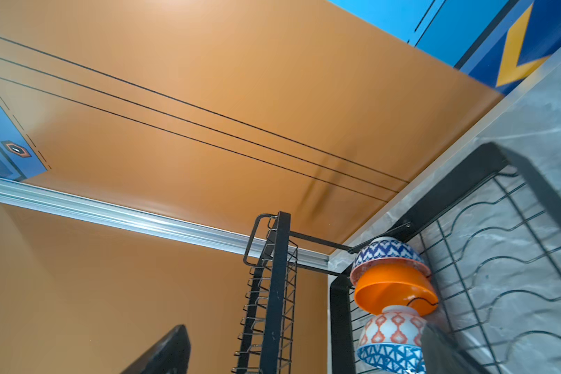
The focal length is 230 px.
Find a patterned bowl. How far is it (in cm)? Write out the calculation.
Position in the image: (385, 250)
Opposite edges: (353, 263), (419, 255)
Apparent span = sqrt((419 - 353)^2 + (263 - 255)^2) = 66 px
Real span: about 9.1 cm
Distance = focal length * real span / apparent span = 230 * 9.1 / 66 = 31.7 cm
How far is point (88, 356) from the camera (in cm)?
50.7
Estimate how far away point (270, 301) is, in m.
0.26
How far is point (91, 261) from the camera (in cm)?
59.2
